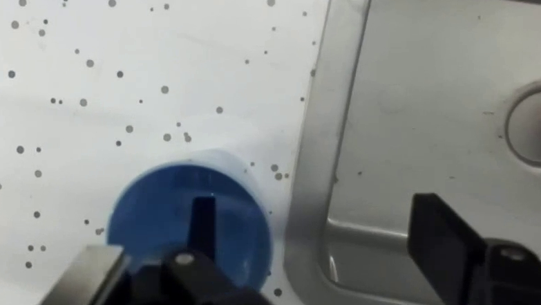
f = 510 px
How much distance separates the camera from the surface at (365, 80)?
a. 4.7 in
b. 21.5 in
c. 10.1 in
c
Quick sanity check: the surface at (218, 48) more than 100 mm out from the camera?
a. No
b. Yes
b
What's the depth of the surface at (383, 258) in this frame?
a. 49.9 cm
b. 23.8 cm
b
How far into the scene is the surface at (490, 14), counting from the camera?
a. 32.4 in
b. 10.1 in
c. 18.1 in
b
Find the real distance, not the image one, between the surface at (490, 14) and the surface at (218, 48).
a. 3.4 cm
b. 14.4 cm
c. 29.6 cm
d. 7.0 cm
b
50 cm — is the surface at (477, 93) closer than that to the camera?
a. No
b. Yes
b
